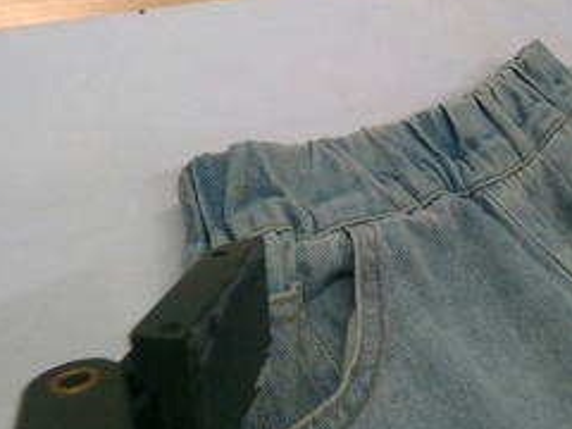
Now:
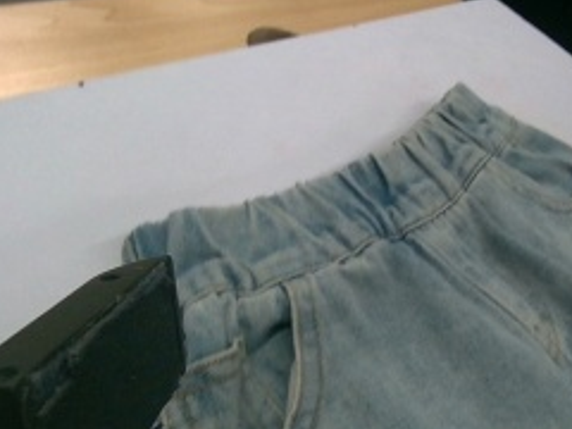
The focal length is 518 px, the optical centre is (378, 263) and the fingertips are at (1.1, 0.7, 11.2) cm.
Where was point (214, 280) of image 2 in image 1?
[275, 219]
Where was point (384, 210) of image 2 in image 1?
[454, 164]
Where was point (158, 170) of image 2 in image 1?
[218, 103]
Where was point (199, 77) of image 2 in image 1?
[260, 14]
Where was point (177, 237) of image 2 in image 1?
[237, 171]
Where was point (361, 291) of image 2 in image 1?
[427, 246]
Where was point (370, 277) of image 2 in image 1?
[438, 232]
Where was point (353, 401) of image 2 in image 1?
[415, 361]
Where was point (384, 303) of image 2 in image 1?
[451, 261]
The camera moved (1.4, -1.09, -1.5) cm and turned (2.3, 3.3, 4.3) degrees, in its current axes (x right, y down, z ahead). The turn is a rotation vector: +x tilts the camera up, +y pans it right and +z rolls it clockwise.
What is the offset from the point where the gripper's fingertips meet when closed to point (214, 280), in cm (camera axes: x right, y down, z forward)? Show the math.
Same point in image 1: (275, 219)
Lens distortion: small
Corrected for the turn = (275, 219) rotated by (-2.3, -3.3, -4.3) degrees = (242, 248)
Parallax in y = 248 - 280 = -32 px
Pixels from centre = 248 - 263 = -15 px
Depth = (focal length · move down - pixels from centre · move ahead) / parallax = (518 · (-1.09) - (-15) · (-1.5)) / (-32) = (-564.62 - 22.5) / (-32) = -587.12 / (-32) = 18.3 cm
Right of the camera = (x - centre x) · depth / focal length = (214 - 378) · 18.3 / 518 = -5.8 cm
Down from the camera = (y - centre y) · depth / focal length = (280 - 263) · 18.3 / 518 = 0.6 cm
From the fingertips = (right, down, depth) - fingertips = (-5.8, 0.6, 18.3) - (1.1, 0.7, 11.2) = (-6.9, -0.1, 7.1) cm
Between the fingers? no
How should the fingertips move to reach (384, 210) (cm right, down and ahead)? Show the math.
Same point in image 1: (454, 164)
Lens distortion: small
Corrected for the turn = (454, 164) rotated by (-2.3, -3.3, -4.3) degrees = (417, 182)
Parallax in x = 417 - 384 = 33 px
Pixels from centre = 417 - 378 = 39 px
Depth = (focal length · move right - pixels from centre · move ahead) / parallax = (518 · 1.4 - 39 · (-1.5)) / 33 = (725.2 - (-58.5)) / 33 = 783.7 / 33 = 23.7 cm
Right of the camera = (x - centre x) · depth / focal length = (384 - 378) · 23.7 / 518 = 0.3 cm
Down from the camera = (y - centre y) · depth / focal length = (210 - 263) · 23.7 / 518 = -2.4 cm
From the fingertips = (right, down, depth) - fingertips = (0.3, -2.4, 23.7) - (1.1, 0.7, 11.2) = (-0.8, -3.1, 12.5) cm
Between the fingers? no
